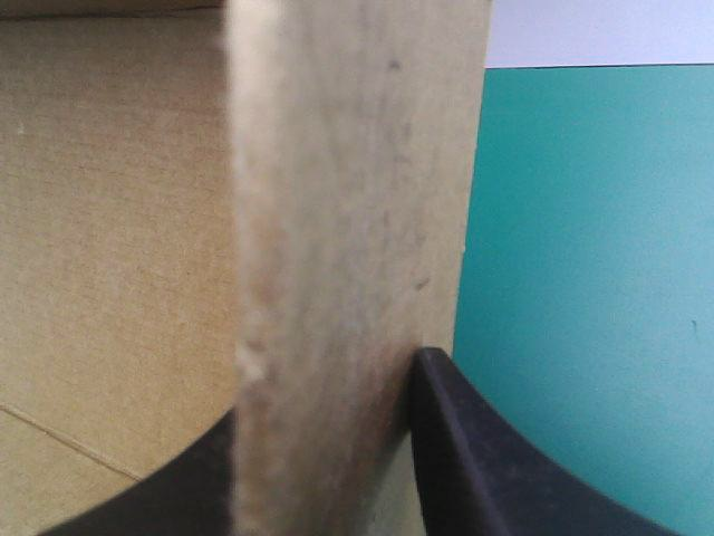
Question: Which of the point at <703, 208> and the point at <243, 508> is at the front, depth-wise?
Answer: point at <243, 508>

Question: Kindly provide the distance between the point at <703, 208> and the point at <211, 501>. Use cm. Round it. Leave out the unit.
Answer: 43

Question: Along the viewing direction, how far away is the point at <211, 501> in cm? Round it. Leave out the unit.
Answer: 7

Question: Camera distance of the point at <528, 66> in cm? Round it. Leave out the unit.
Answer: 55

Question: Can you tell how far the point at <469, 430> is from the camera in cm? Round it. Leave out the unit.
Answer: 9

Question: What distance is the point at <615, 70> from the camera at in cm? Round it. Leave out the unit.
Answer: 49

